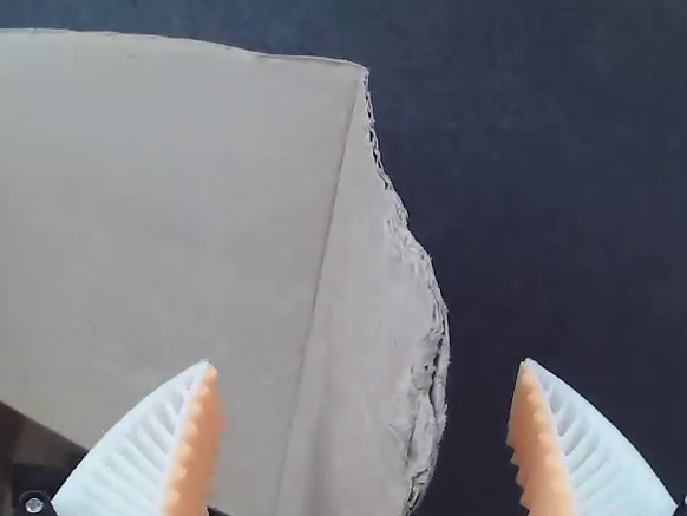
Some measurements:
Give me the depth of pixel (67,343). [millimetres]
190mm.
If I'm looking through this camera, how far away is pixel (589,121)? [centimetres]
30.6cm.
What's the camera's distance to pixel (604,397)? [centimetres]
25.3cm.
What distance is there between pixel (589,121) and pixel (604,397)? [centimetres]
14.1cm.
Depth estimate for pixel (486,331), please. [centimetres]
27.2cm.
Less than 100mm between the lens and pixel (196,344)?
No.
